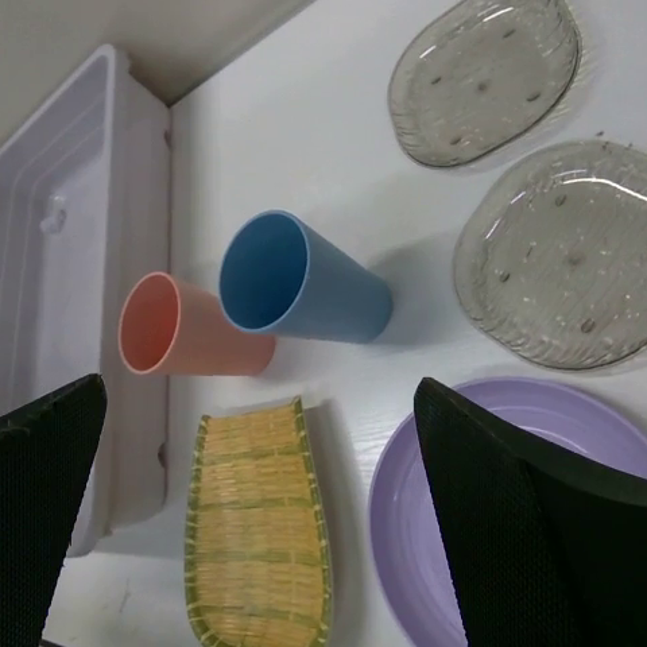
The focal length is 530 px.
Query: In the picture, would the yellow ribbed tray at pixel (259,589) be moved right or left to get to the small grey plate at pixel (577,256)?
Result: Right
Query: Given that the yellow ribbed tray at pixel (259,589) won't move, must the lilac plate at pixel (556,411) go left or right to reach it?
Result: Left
Query: Assuming the lilac plate at pixel (556,411) stays put, should the small grey plate at pixel (577,256) be carried down or up in the picture to reach it?
Result: Down
Query: Say the robot moves its gripper 0.02 metres forward in the direction it's pointing. Would the fingertips end up past where they'd be level with the yellow ribbed tray at pixel (259,589)? Yes or no?
Result: No
Query: Please state whether the yellow ribbed tray at pixel (259,589) is down or up from the small grey plate at pixel (577,256) in the image frame.
Result: Down
